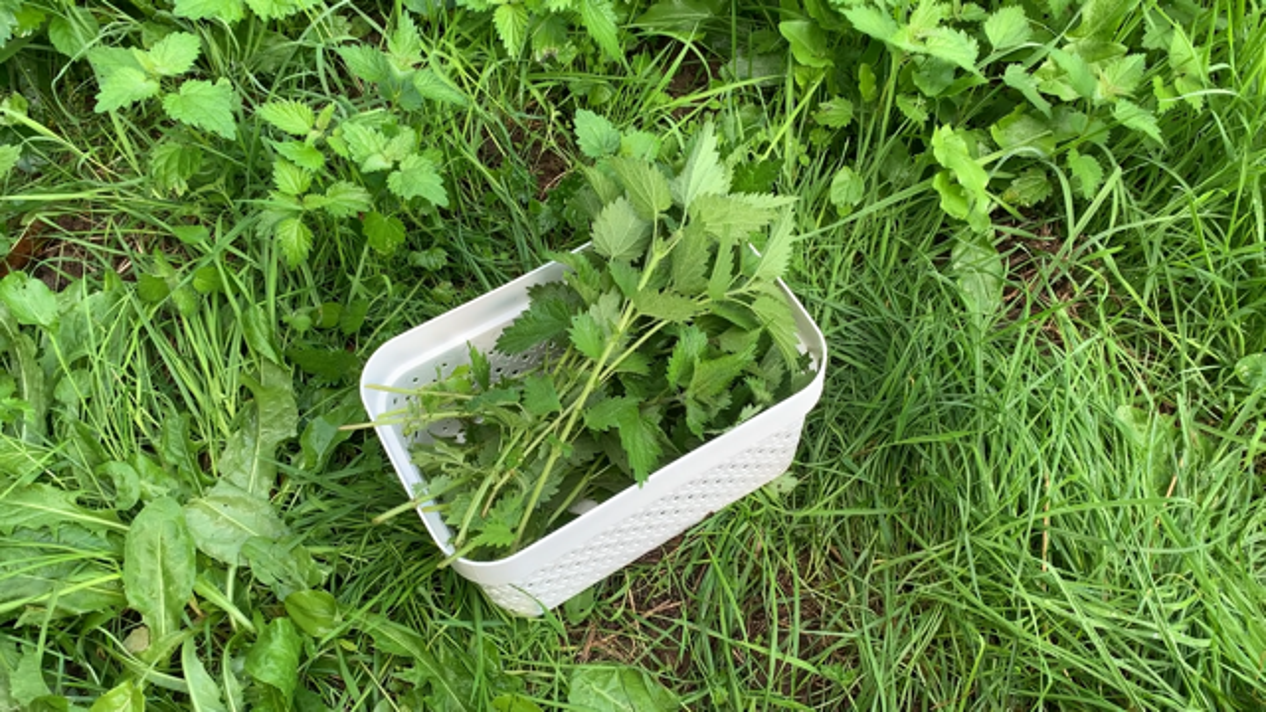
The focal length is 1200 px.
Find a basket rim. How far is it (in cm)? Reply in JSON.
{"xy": [661, 473], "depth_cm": 73.6}
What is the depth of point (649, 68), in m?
0.962
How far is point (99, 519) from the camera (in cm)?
80.2
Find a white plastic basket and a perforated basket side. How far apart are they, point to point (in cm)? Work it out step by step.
White plastic basket: pixel (610, 517), depth ≈ 74.5 cm
Perforated basket side: pixel (649, 527), depth ≈ 81.1 cm
Gap in the image plane ≈ 3.0 cm
Depth gap = 81.1 − 74.5 = 6.6 cm
Straight-line distance = √(gap in the image plane² + depth gap²) = √(3.0² + 6.6²) = 7.2 cm
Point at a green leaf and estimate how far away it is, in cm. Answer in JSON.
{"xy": [159, 566], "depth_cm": 78.0}
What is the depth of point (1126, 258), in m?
0.932
